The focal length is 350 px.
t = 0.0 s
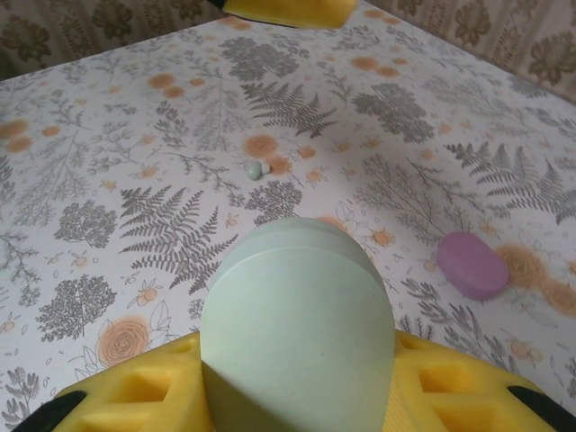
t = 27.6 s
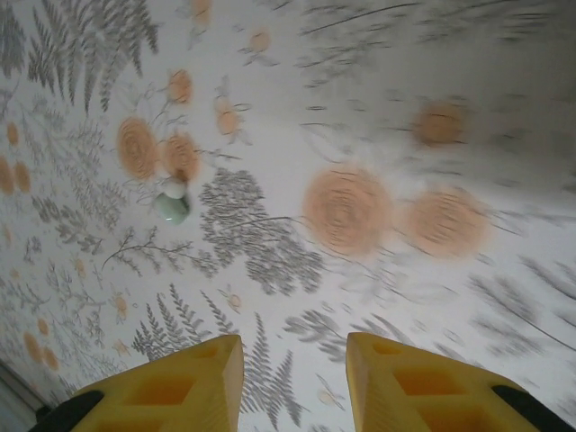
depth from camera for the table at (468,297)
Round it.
It's 0.14 metres away.

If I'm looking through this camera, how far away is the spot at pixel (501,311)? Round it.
I'd estimate 0.13 metres.

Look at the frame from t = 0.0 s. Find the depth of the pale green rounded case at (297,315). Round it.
Close to 0.07 metres.

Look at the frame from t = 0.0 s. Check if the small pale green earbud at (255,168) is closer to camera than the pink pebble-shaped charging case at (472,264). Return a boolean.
false

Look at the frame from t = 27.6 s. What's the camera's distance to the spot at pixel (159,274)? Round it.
Looks like 0.24 metres.

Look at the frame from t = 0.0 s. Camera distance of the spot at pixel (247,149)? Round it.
Somewhere near 0.42 metres.

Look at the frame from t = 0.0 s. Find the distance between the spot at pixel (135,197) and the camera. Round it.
0.37 metres.

